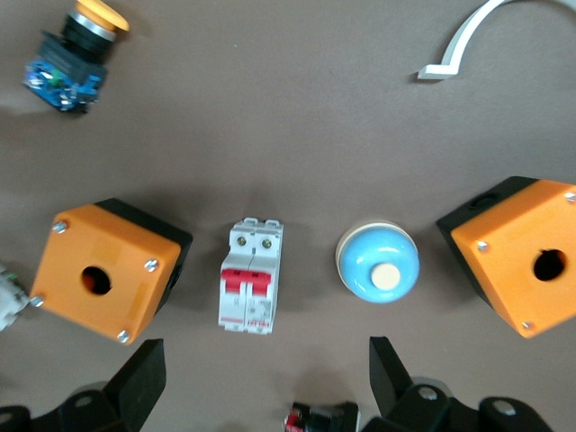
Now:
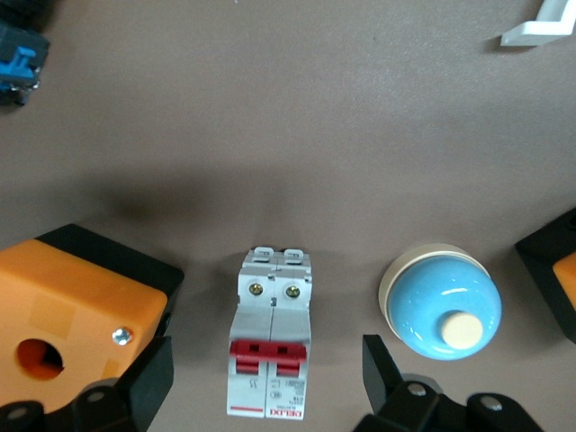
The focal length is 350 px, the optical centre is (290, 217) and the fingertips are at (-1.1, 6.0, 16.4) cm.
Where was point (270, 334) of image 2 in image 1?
[249, 266]
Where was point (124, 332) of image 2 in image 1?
[152, 263]
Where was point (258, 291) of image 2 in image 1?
[243, 242]
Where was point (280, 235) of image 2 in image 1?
[263, 210]
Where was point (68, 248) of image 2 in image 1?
[116, 211]
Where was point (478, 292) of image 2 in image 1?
[399, 251]
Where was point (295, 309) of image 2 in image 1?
[268, 255]
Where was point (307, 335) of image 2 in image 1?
[273, 269]
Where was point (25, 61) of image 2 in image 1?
[92, 84]
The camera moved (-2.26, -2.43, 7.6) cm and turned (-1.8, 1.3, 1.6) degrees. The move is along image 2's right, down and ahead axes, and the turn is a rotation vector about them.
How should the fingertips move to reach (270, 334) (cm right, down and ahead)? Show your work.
Match in image 1: (249, 266)
Lens distortion: small
With the camera's turn undone = (249, 266) rotated by (1.8, -1.3, -1.6) degrees = (242, 256)
Shift in y = 256 - 334 = -78 px
Pixels from centre = 256 - 217 = 39 px
Depth = (focal length * move down - pixels from centre * move ahead) / shift = (350 * (-2.43) - 39 * 7.6) / (-78) = (-850.5 - 296.4) / (-78) = -1146.9 / (-78) = 14.7 cm
Right of the camera = (x - centre x) * depth / focal length = (270 - 290) * 14.7 / 350 = -0.8 cm
Down from the camera = (y - centre y) * depth / focal length = (334 - 217) * 14.7 / 350 = 4.9 cm
Offset = (right, down, depth) - fingertips = (-0.8, 4.9, 14.7) - (-1.1, 6.0, 16.4) = (0.3, -1.1, -1.7) cm
Would closing now pinch that exact spot? maybe
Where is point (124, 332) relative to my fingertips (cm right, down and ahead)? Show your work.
Match in image 1: (152, 263)
Lens distortion: small
With the camera's turn undone = (152, 263) rotated by (1.8, -1.3, -1.6) degrees = (144, 256)
Shift in y = 256 - 332 = -76 px
Pixels from centre = 256 - 217 = 39 px
Depth = (focal length * move down - pixels from centre * move ahead) / shift = (350 * (-2.43) - 39 * 7.6) / (-76) = (-850.5 - 296.4) / (-76) = -1146.9 / (-76) = 15.1 cm
Right of the camera = (x - centre x) * depth / focal length = (124 - 290) * 15.1 / 350 = -7.2 cm
Down from the camera = (y - centre y) * depth / focal length = (332 - 217) * 15.1 / 350 = 5.0 cm
Offset = (right, down, depth) - fingertips = (-7.2, 5.0, 15.1) - (-1.1, 6.0, 16.4) = (-6.1, -1.0, -1.3) cm
Would closing now pinch that exact spot? no
